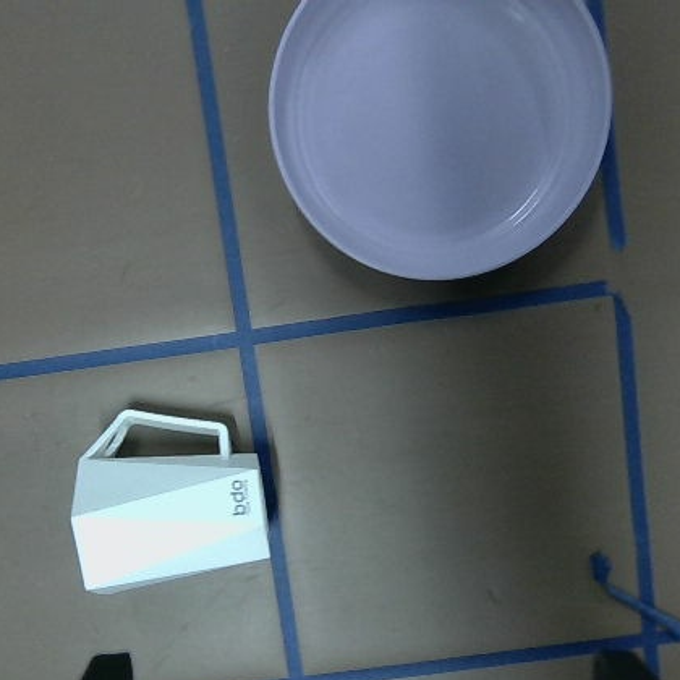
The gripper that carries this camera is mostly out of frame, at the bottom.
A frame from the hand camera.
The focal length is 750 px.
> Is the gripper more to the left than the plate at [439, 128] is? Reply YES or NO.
YES
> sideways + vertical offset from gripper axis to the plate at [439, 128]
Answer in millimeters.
right: 67 / up: 185
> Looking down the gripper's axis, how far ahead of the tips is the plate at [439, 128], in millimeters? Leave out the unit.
316
